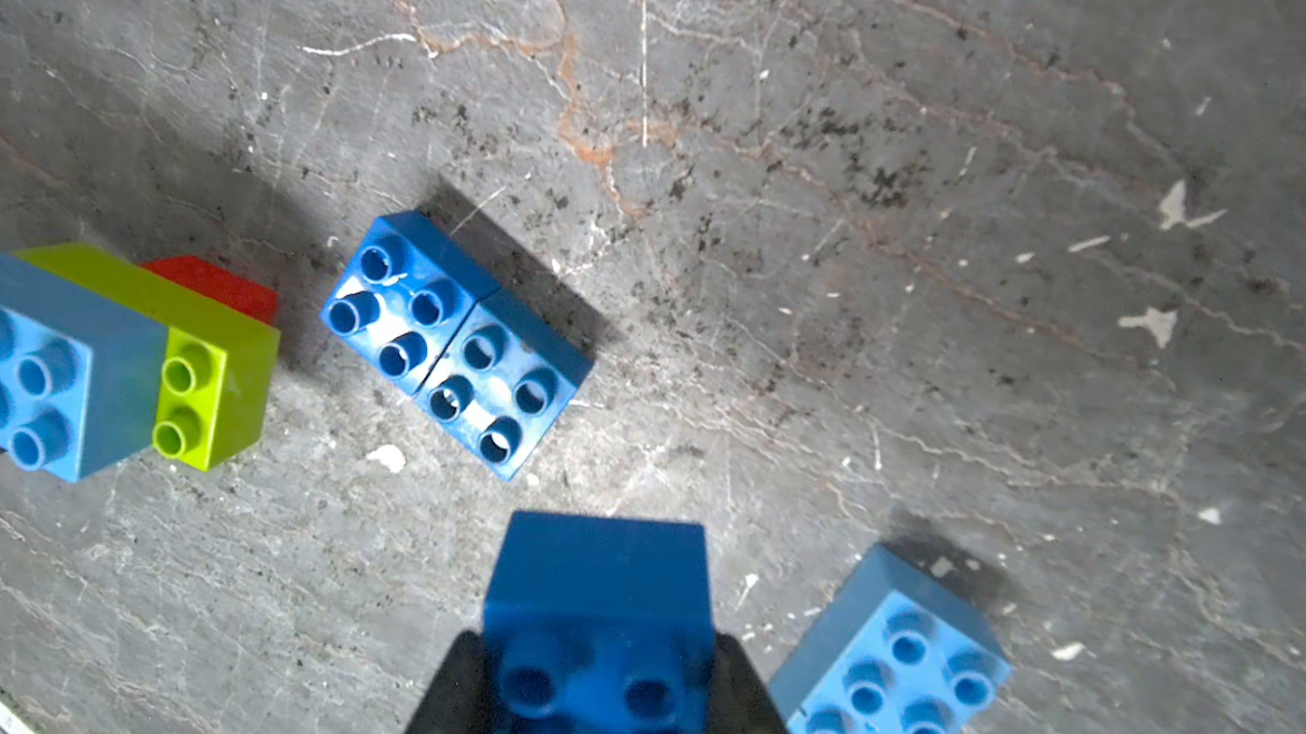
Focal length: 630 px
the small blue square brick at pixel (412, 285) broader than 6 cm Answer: No.
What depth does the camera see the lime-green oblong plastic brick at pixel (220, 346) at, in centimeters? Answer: 15.6 cm.
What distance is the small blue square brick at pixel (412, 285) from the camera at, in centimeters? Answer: 15.4 cm.
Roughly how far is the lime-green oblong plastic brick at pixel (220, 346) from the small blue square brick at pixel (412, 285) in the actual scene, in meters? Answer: 0.050 m.
